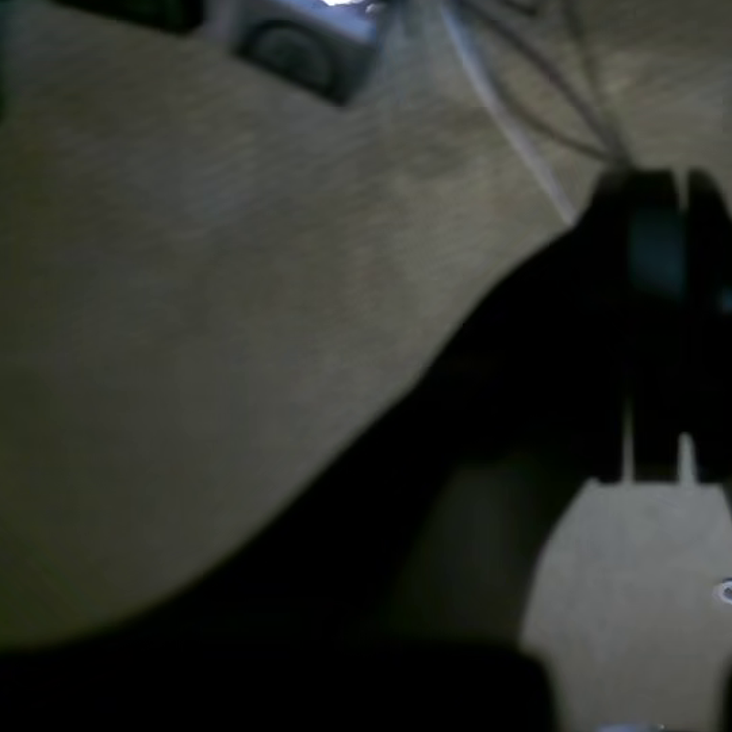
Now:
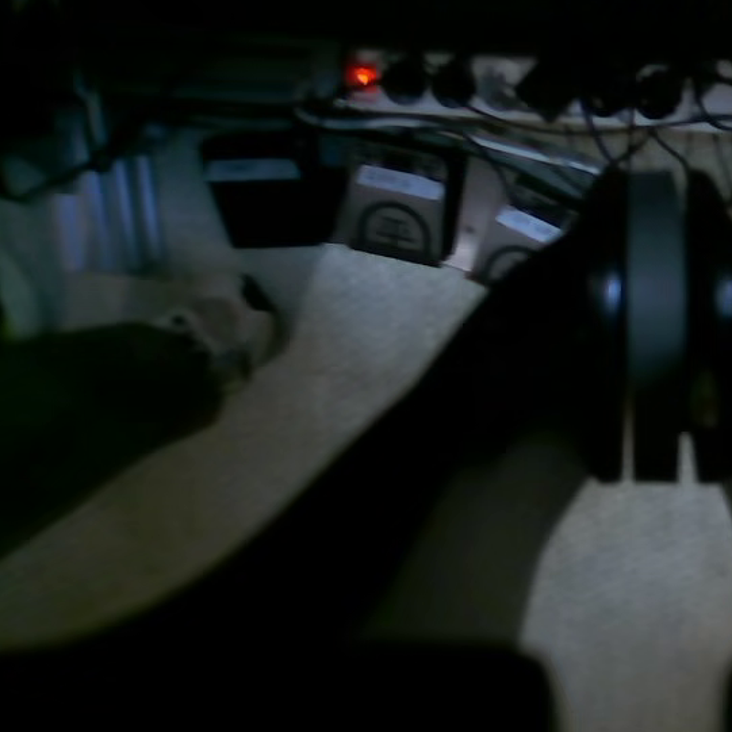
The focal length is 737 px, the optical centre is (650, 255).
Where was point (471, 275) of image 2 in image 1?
[235, 51]
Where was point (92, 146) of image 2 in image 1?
out of view
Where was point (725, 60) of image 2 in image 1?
out of view
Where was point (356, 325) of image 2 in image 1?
[94, 103]
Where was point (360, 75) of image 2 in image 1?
out of view
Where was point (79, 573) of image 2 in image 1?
out of view
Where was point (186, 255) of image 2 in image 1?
out of view
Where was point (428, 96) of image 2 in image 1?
out of view
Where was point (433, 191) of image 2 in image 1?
out of view
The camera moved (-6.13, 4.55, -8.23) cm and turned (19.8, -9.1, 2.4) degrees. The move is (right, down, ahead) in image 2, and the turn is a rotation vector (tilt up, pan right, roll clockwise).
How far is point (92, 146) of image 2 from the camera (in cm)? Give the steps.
Same point in image 1: out of view, so can't triangulate
Estimated depth ≈ 73.4 cm
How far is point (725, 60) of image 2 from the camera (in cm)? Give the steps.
Same point in image 1: out of view, so can't triangulate
Estimated depth ≈ 58.2 cm
